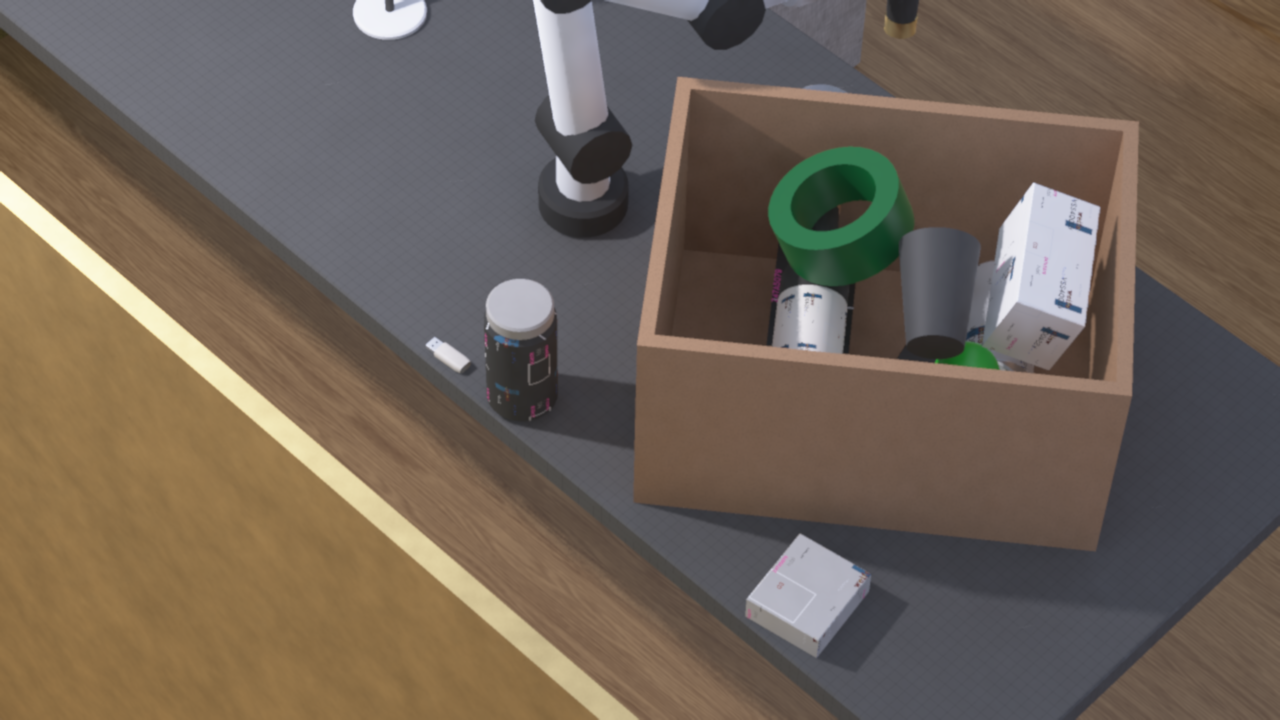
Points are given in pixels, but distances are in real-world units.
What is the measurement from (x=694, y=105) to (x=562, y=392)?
282 mm

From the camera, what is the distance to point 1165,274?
390.7 cm

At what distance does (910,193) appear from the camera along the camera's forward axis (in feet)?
8.993

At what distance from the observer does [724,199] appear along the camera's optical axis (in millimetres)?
2777

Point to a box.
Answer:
(808, 595)

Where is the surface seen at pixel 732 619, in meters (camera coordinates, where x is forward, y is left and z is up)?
(2.605, -0.078, -0.220)

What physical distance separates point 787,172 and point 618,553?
0.988 meters

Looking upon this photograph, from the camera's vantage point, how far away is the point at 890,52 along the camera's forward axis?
13.580 ft

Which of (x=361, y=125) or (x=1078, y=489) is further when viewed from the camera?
(x=361, y=125)

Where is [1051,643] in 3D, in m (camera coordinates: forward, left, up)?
(2.584, -0.346, -0.238)

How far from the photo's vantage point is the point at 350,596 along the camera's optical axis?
2.429m

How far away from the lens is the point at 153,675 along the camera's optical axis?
2945 mm

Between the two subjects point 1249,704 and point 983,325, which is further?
point 1249,704

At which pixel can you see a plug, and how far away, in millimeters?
[449, 355], 2750 millimeters

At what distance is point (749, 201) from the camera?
2.775 metres

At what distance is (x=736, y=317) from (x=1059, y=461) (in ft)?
1.234

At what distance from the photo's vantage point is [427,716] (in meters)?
2.458

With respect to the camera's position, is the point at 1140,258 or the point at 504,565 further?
the point at 1140,258

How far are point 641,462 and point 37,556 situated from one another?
70.9 centimetres
